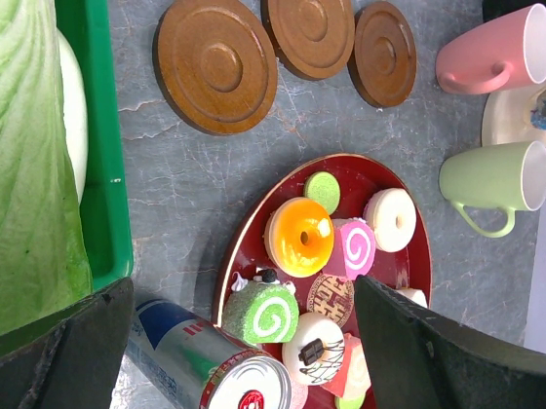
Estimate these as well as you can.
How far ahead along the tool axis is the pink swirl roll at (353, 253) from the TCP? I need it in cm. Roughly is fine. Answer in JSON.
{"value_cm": 14}
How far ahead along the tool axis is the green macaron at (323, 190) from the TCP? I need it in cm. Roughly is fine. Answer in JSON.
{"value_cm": 19}
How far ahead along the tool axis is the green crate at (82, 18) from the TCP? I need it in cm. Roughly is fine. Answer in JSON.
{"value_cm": 13}
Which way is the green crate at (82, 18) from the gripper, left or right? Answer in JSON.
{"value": "left"}
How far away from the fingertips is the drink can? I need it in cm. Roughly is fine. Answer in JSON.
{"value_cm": 6}
